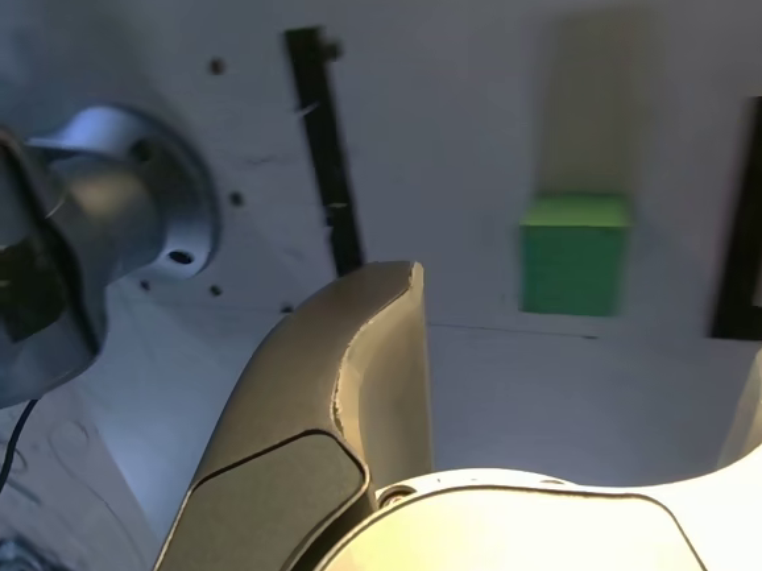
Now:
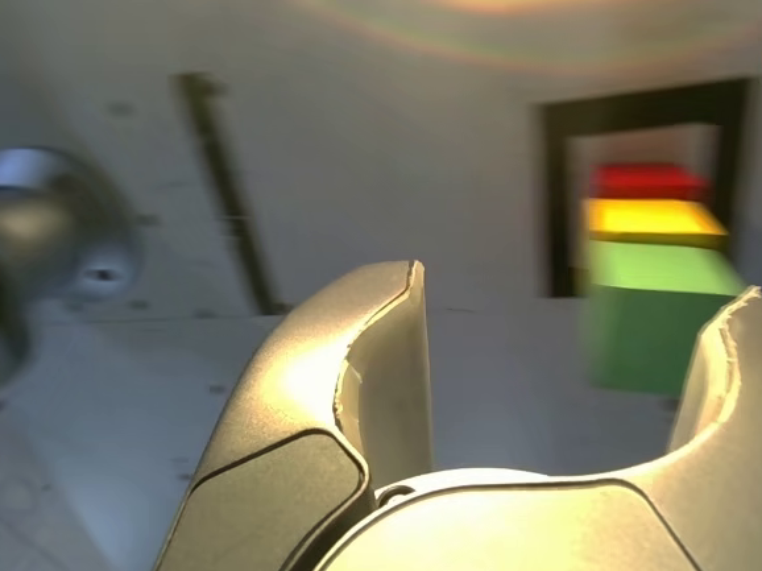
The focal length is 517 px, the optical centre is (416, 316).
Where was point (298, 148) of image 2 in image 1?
[426, 129]
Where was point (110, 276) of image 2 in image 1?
[187, 258]
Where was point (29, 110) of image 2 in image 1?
[112, 62]
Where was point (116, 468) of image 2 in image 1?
[174, 452]
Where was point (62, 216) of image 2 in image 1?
[137, 189]
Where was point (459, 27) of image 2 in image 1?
out of view
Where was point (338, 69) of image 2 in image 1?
[493, 33]
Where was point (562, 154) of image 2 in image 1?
out of view
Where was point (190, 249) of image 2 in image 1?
[279, 236]
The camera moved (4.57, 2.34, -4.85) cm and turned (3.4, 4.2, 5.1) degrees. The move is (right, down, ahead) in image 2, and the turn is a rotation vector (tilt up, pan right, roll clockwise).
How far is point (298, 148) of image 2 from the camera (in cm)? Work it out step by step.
In image 1: (426, 129)
Lens distortion: small
Corrected for the turn = (426, 129) rotated by (-3.4, -4.2, -5.1) degrees = (373, 164)
Parallax in x = 373 − 298 = 75 px
Pixels from centre = 373 − 416 = -43 px
Depth = (focal length × move right − pixels from centre × move ahead) / parallax = (517 × 4.57 − (-43) × (-4.85)) / 75 = (2362.69 − 208.55) / 75 = 2154.14 / 75 = 28.7 cm
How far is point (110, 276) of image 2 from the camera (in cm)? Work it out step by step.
In image 1: (187, 258)
Lens distortion: small
Corrected for the turn = (187, 258) rotated by (-3.4, -4.2, -5.1) degrees = (138, 310)
Parallax in y = 310 − 276 = 34 px
Pixels from centre = 310 − 316 = -6 px
Depth = (focal length × move down − pixels from centre × move ahead) / parallax = (517 × 2.34 − (-6) × (-4.85)) / 34 = (1209.78 − 29.1) / 34 = 1180.68 / 34 = 34.7 cm
